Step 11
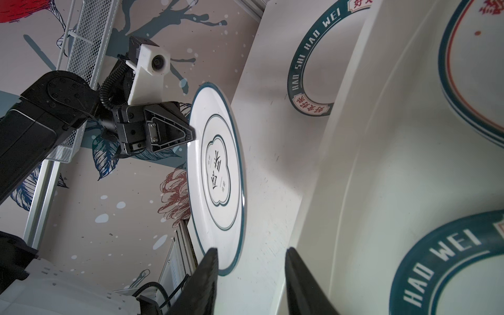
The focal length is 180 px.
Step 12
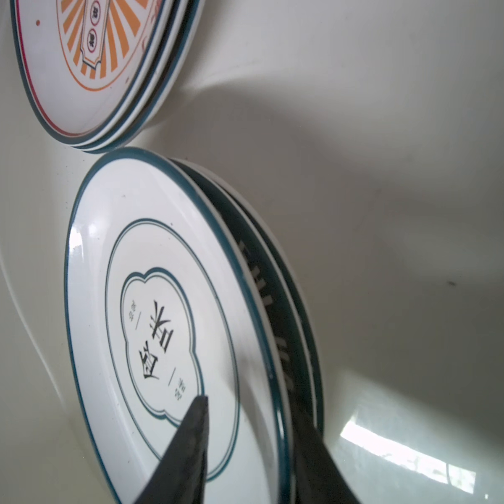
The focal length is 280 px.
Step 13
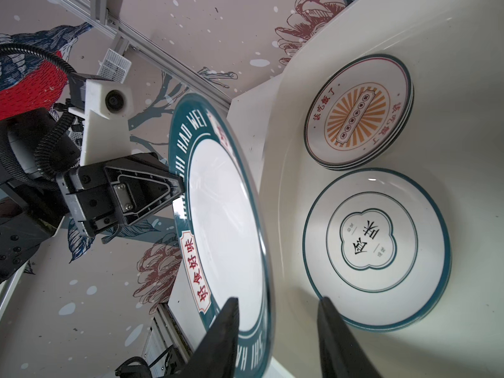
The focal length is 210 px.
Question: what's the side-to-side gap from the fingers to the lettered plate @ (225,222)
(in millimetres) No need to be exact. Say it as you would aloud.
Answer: left: thirty-eight millimetres

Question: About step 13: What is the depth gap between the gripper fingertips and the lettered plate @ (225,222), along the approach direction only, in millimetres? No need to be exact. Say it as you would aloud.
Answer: seventy-three millimetres

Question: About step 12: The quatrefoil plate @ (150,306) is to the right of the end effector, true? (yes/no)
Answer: no

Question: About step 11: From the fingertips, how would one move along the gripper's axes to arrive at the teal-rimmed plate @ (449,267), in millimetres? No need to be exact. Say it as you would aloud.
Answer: right: one hundred forty-eight millimetres, down: forty-one millimetres, forward: eighteen millimetres

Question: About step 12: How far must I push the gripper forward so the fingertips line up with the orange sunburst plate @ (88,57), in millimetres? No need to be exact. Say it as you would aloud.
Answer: one hundred forty-one millimetres

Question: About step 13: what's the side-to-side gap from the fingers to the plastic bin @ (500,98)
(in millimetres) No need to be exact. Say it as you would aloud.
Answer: right: two hundred forty-four millimetres

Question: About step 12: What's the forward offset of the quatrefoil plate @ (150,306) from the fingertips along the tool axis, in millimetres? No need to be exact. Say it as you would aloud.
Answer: fifty-seven millimetres

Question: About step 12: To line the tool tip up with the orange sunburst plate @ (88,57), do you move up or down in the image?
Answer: up

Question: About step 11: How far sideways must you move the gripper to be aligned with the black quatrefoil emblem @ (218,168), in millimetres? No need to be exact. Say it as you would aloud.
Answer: left: thirty-three millimetres

